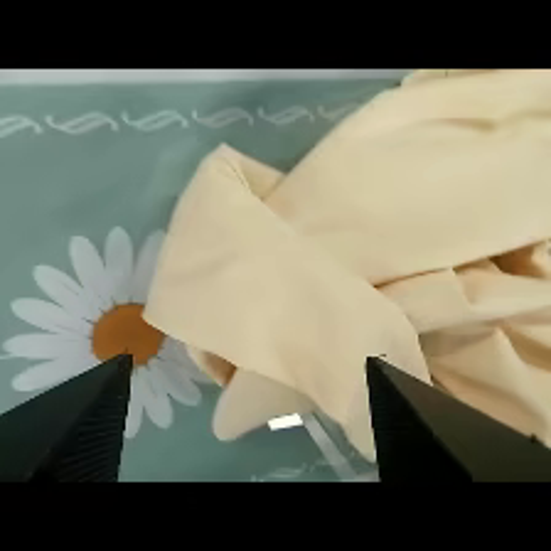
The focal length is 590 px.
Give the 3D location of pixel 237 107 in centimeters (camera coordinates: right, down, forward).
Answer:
(-1.0, -9.2, 30.4)

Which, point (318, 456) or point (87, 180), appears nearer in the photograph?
point (87, 180)

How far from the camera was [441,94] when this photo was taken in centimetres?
31.6

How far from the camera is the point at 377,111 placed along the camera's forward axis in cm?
30.7

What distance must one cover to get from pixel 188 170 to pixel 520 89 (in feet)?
0.629

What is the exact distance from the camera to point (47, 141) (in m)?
0.276

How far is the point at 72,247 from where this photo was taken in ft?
0.949

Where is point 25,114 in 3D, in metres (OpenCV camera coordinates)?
(-0.106, -0.078, 0.270)

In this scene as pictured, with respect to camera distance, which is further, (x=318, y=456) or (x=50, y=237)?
(x=318, y=456)

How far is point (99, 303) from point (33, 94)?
0.104 meters

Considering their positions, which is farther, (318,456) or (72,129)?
(318,456)

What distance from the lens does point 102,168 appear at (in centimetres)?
28.7

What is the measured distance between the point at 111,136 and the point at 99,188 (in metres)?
0.026

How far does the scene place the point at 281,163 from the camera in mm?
318

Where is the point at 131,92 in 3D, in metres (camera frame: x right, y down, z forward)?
(-0.060, -0.093, 0.285)

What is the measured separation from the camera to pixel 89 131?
28.1 centimetres

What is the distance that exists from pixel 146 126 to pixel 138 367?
0.125 m

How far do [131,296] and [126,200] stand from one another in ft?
0.162

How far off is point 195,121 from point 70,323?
4.71 inches

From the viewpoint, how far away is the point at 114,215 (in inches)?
11.53

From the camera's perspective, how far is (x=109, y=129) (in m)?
0.284
